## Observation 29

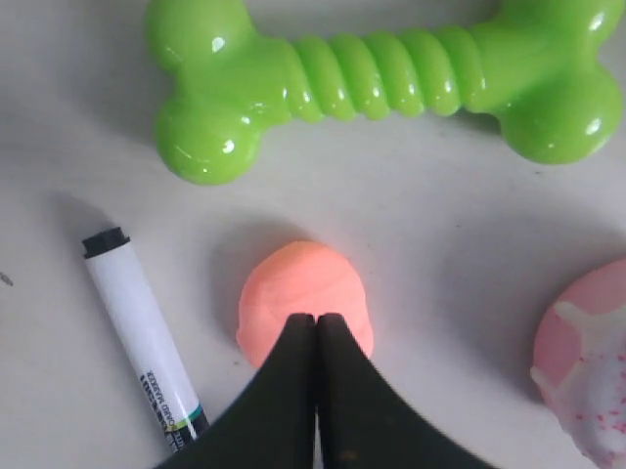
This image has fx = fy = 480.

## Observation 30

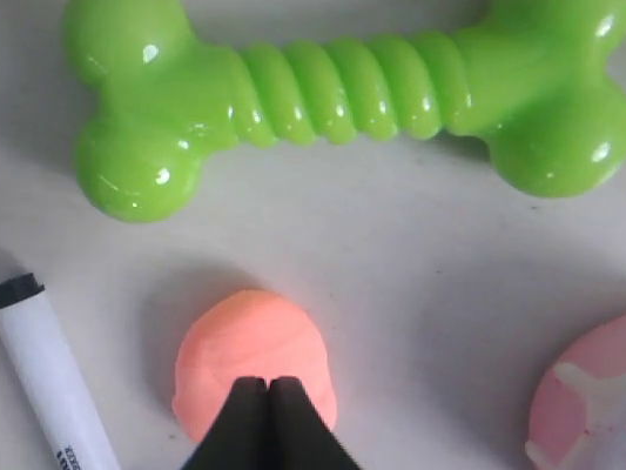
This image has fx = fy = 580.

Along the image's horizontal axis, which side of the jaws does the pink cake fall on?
right
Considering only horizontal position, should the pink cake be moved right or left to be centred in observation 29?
left
